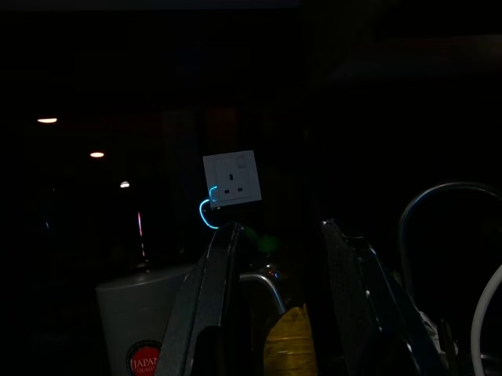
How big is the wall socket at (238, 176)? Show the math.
Physical size ≈ 8.2 cm
Edge pixels: (207, 182), (256, 174)
Size in pixels = √((256 − 207)² + (182 − 174)²) = 50 px
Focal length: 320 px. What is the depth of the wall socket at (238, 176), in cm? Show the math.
Distance from the camera = focal length × physical size ÷ size in pixels = 320 × 8.2 ÷ 50 = 52.5 cm
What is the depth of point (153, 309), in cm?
34.4
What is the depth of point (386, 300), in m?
0.07
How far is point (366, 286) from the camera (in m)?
0.07
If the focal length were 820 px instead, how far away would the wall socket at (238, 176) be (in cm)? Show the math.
Distance from the camera = focal length × physical size ÷ size in pixels = 820 × 8.2 ÷ 50 = 134.5 cm
